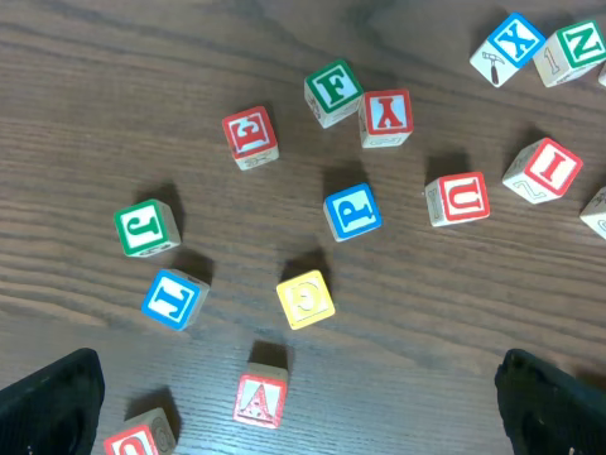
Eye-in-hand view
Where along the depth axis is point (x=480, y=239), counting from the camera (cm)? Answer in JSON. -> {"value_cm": 30}
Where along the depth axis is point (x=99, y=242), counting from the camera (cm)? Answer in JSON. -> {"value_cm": 29}
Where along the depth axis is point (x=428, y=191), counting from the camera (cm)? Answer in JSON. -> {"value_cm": 29}
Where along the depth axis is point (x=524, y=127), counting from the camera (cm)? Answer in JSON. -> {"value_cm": 30}
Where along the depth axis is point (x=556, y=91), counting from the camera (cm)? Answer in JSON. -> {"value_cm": 31}
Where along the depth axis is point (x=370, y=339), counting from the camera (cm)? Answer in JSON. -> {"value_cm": 29}
